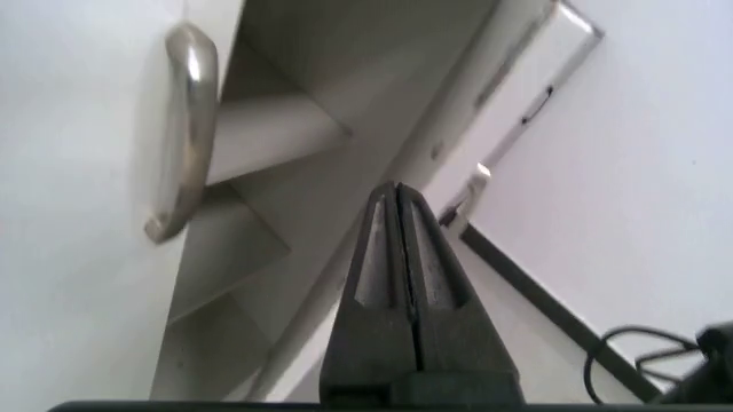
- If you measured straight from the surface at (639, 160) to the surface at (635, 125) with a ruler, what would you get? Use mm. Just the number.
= 72
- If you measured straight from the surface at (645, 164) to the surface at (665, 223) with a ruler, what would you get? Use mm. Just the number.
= 138
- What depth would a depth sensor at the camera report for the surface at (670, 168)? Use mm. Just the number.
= 709
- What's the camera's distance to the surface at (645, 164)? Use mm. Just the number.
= 724
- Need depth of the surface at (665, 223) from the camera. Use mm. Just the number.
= 750
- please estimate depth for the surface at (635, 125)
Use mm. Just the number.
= 711
